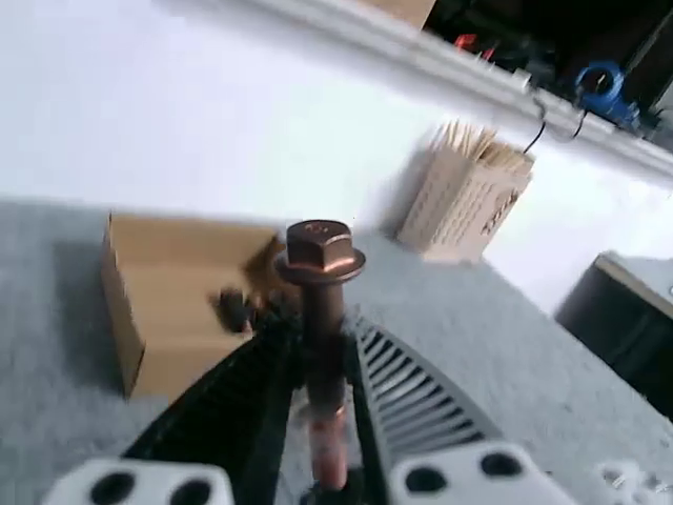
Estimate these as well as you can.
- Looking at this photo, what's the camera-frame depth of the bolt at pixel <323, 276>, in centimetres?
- That's 10.4 centimetres.
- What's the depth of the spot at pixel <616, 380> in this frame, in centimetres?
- Approximately 60.9 centimetres.
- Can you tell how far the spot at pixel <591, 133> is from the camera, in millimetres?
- Its depth is about 738 millimetres.
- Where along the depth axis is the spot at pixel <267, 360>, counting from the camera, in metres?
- Somewhere near 0.108 metres.
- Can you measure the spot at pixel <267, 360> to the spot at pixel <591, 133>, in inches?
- It's about 30.8 inches.
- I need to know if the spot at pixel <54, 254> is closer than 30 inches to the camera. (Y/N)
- Y
